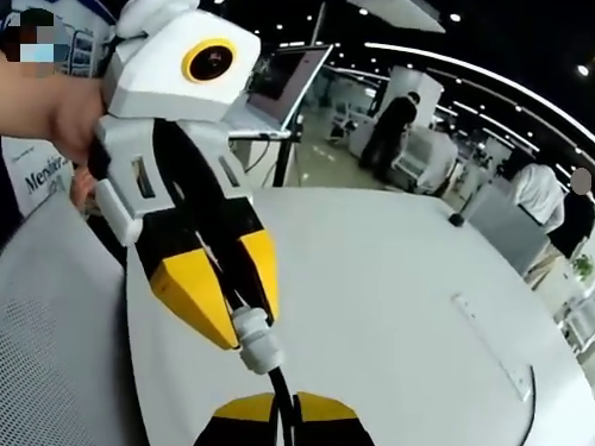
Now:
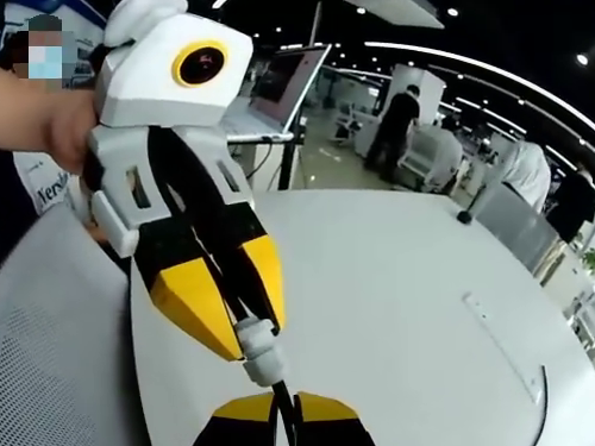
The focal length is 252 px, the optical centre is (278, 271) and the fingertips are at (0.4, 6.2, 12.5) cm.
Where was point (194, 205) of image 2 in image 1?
[196, 197]
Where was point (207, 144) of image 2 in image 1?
[210, 139]
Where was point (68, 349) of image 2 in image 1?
[65, 339]
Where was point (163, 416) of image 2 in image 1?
[159, 415]
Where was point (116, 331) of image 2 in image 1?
[111, 322]
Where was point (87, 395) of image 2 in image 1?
[84, 389]
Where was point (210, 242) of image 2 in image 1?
[209, 234]
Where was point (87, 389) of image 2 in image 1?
[84, 383]
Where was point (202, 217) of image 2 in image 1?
[203, 209]
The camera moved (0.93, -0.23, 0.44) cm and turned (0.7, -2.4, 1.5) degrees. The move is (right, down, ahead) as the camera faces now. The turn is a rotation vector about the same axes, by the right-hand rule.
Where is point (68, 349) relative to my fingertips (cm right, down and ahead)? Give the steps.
Match in image 1: (65, 339)
Lens distortion: too large to triangulate
Depth ≈ 17.8 cm
Right of the camera ≈ -21.0 cm
Down from the camera ≈ 7.8 cm
Offset = (right, down, depth) − fingertips = (-21.0, 7.8, 17.8) − (0.4, 6.2, 12.5) = (-21.4, 1.6, 5.3) cm
Would the fingertips close on that exact spot? no
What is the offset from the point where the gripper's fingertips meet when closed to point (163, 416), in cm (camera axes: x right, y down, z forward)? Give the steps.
Match in image 1: (159, 415)
Lens distortion: too large to triangulate
Depth ≈ 20.7 cm
Right of the camera ≈ -11.7 cm
Down from the camera ≈ 14.9 cm
Offset = (right, down, depth) − fingertips = (-11.7, 14.9, 20.7) − (0.4, 6.2, 12.5) = (-12.1, 8.7, 8.2) cm
Would the fingertips close on that exact spot? no
